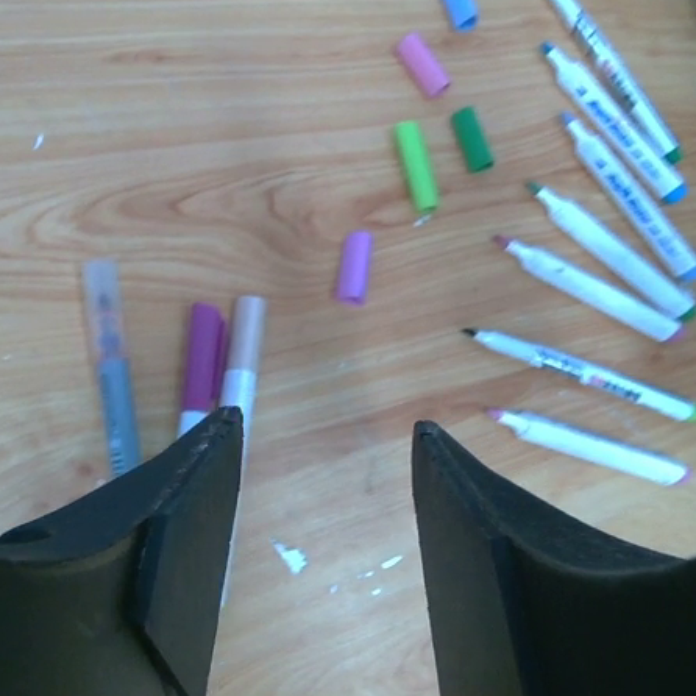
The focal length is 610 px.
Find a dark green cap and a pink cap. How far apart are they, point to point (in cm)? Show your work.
Dark green cap: at (465, 122), depth ≈ 29.2 cm
Pink cap: at (414, 52), depth ≈ 29.1 cm
Gap across the image ≈ 4.2 cm
Depth gap = 29.2 − 29.1 = 0.1 cm
Straight-line distance = √(gap across the image² + depth gap²) = √(4.2² + 0.1²) = 4.2 cm
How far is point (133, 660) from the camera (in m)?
0.072
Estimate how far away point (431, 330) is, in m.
0.275
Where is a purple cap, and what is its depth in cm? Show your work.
Location: (358, 247)
Opposite edges: (350, 303), (359, 231)
Apparent size = √((359 − 350)² + (303 − 231)²) = 73 px
Real size ≈ 3.1 cm
Depth = focal length × real size / apparent size = 610 × 3.1 / 73 = 25.9 cm
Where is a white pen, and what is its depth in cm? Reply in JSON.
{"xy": [590, 375], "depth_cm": 28.5}
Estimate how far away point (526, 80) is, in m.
0.319
